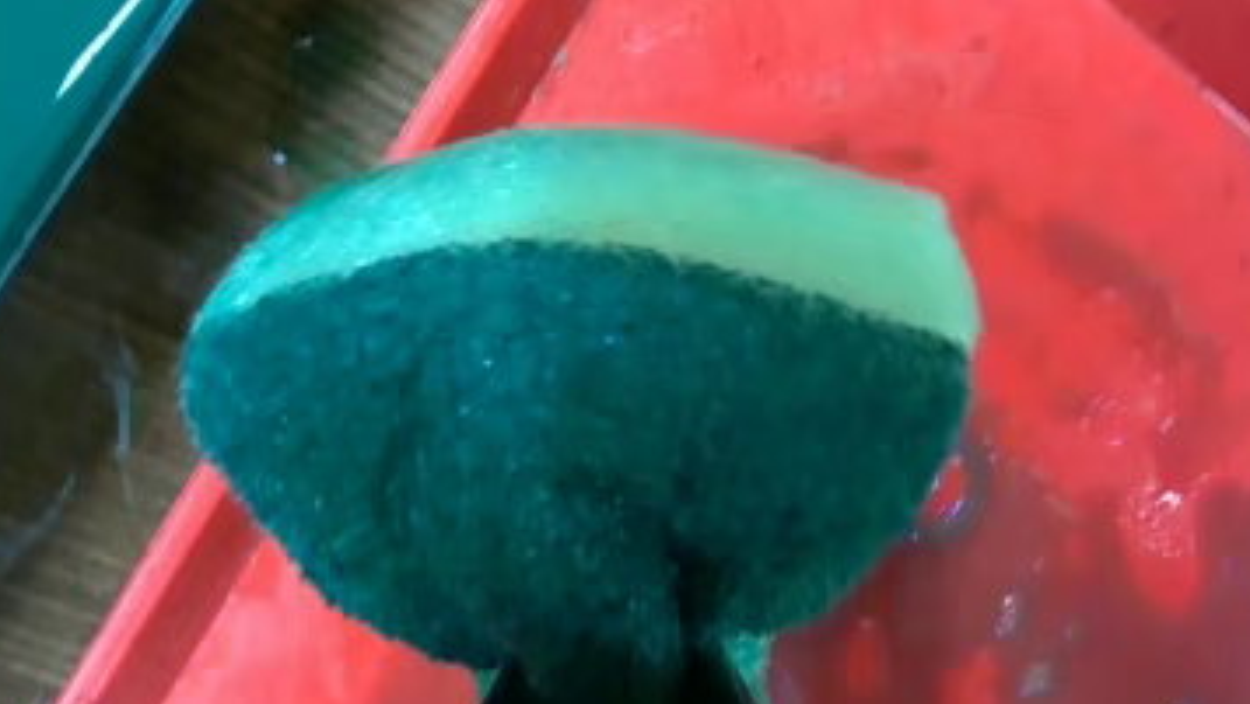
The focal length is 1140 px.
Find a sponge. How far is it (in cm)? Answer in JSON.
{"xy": [579, 355], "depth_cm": 7.3}
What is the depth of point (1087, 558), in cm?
19.7
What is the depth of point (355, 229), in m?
0.075
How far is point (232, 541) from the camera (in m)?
0.154
